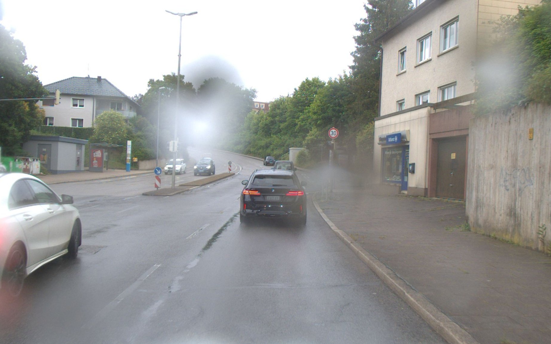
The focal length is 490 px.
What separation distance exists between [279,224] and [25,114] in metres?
34.4

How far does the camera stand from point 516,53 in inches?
434

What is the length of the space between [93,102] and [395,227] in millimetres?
67802

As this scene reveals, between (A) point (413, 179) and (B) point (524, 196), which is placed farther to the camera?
(A) point (413, 179)

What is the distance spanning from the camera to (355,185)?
111 feet

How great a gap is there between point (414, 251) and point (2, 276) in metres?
6.30

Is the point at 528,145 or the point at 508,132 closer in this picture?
the point at 528,145

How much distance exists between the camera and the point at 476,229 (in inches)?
452

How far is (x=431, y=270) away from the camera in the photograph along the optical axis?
691 centimetres

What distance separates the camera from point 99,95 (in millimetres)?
72558

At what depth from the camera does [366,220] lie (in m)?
14.1

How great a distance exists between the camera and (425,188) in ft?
65.2

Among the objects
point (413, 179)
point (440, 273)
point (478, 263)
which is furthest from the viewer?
point (413, 179)

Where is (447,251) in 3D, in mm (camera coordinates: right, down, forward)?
(3001, 1317, 8449)

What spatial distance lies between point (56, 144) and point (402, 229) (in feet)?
135

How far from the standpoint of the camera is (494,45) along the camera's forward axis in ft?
41.5

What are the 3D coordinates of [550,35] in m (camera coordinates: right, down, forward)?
(5.61, -2.66, 9.85)

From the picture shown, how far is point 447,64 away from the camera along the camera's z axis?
22.6m

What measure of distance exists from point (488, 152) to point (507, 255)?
372 cm

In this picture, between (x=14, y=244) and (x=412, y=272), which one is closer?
(x=14, y=244)

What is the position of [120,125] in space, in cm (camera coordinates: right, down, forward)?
(-1945, -559, 6082)

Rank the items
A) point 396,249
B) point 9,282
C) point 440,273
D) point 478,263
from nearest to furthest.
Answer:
point 9,282
point 440,273
point 478,263
point 396,249

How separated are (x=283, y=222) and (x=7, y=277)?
816 cm
